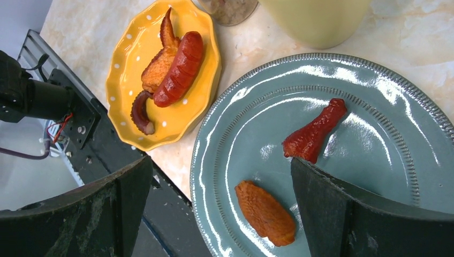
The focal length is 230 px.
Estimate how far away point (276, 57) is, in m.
0.237
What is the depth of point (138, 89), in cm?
32.5
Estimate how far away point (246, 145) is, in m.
0.233
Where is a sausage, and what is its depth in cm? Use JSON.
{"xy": [174, 87], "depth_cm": 26.0}
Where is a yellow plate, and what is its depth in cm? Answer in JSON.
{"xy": [175, 119], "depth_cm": 28.3}
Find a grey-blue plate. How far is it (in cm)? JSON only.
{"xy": [388, 152], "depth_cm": 17.3}
